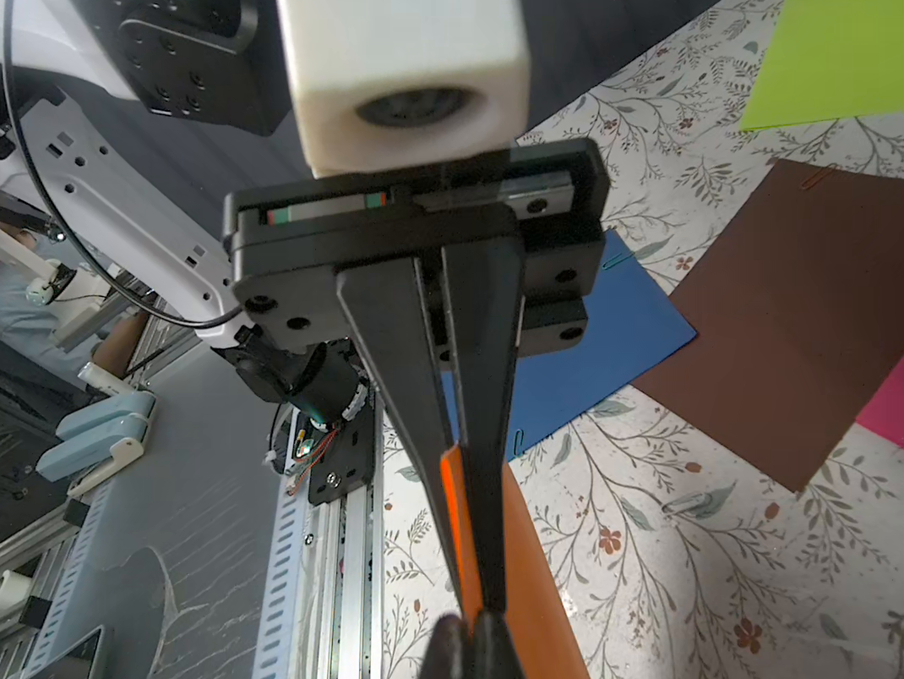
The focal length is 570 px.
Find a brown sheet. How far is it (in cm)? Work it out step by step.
Location: (808, 300)
Edge pixels: (706, 434), (895, 179)
Size in pixels = √((895 − 706)² + (434 − 179)²) = 317 px
Actual size ≈ 20.8 cm
Depth = focal length × actual size / size in pixels = 570 × 20.8 / 317 = 37.4 cm
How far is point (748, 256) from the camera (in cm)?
41.4
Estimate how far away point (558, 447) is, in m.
0.41
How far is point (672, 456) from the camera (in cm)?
36.1
